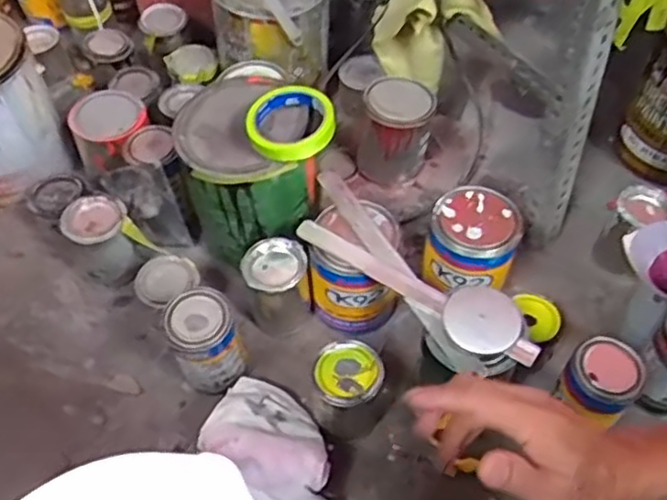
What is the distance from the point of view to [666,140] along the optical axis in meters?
0.859

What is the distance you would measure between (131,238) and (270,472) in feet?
1.080

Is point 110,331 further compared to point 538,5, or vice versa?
point 538,5

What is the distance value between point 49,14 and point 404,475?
875 millimetres

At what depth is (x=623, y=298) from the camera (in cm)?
85.0

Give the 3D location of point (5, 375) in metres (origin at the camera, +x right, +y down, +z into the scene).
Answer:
(-0.378, 0.144, 0.805)

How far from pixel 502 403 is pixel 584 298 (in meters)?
0.453

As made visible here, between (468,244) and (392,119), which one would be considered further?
(392,119)

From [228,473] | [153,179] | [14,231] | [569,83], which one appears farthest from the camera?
[14,231]

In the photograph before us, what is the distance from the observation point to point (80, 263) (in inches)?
34.96

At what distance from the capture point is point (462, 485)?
28.71 inches

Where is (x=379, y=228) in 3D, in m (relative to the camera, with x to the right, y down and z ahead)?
(0.051, -0.023, 0.754)

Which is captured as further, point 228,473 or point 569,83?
point 569,83

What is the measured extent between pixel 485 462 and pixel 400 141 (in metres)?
0.538

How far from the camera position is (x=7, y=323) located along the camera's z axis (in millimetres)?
852

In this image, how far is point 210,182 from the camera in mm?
750

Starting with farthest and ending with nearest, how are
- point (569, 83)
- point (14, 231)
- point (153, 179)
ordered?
point (14, 231)
point (153, 179)
point (569, 83)

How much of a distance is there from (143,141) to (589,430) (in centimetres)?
61.1

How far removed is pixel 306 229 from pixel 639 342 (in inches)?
15.24

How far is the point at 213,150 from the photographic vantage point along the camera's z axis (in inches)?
29.96

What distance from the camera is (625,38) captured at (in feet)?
2.208

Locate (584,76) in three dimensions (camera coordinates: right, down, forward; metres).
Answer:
(0.256, -0.177, 0.701)

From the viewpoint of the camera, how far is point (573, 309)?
2.744 ft
